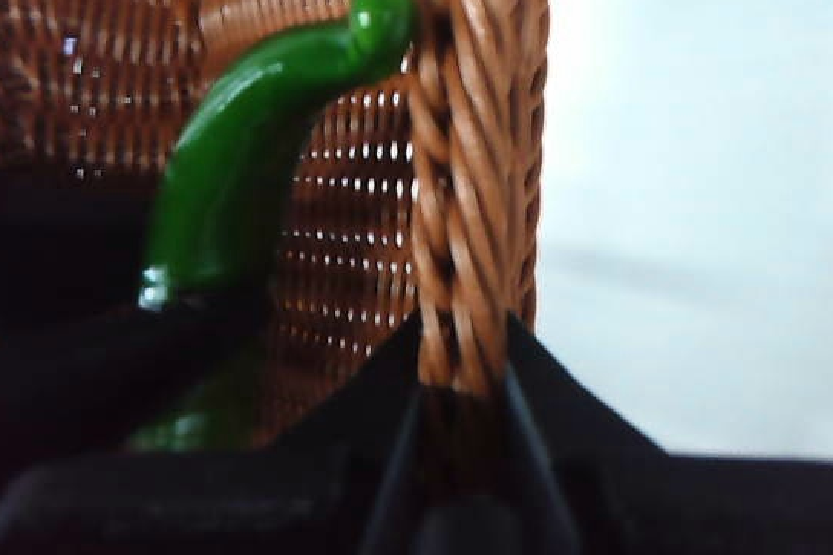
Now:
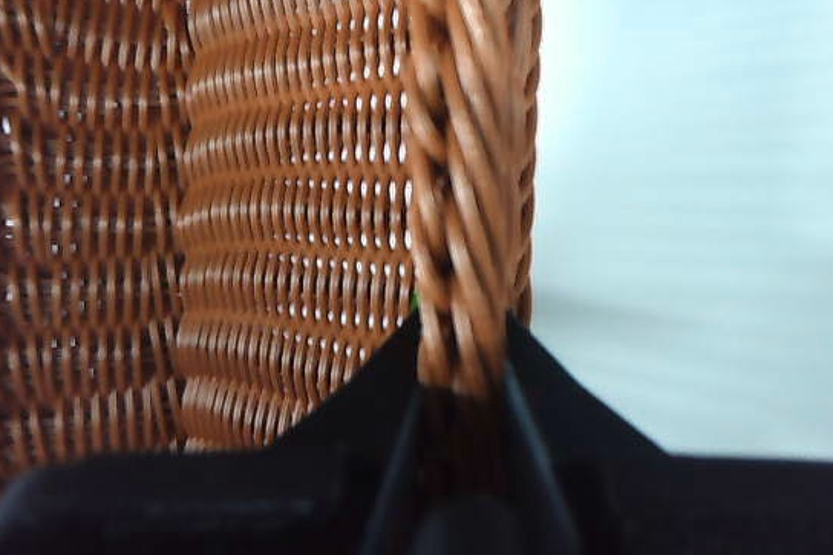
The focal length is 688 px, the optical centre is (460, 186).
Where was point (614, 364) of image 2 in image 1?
[763, 314]
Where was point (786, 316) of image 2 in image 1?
out of view
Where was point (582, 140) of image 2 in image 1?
[729, 64]
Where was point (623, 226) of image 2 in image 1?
[779, 161]
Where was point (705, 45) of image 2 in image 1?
out of view
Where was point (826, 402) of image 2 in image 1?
out of view
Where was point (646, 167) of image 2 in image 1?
[810, 96]
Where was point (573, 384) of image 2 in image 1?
on the gripper
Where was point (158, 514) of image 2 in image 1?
on the gripper
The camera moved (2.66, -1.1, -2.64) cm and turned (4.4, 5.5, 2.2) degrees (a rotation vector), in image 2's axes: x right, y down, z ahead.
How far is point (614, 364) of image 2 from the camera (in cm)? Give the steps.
Same point in image 1: (763, 314)
Lens distortion: small
With the camera's turn undone = (763, 314) rotated by (-4.4, -5.5, -2.2) degrees = (697, 353)
Disparity in x = 697 - 614 = 83 px
Pixels from centre = 697 - 460 = 237 px
Depth = (focal length · move right - pixels from centre · move ahead) / disparity = (688 · 2.66 - 237 · (-2.64)) / 83 = (1830.08 - (-625.68)) / 83 = 2455.76 / 83 = 29.6 cm
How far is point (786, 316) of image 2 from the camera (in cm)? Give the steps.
Same point in image 1: out of view, so can't triangulate
Depth ≈ 26.9 cm
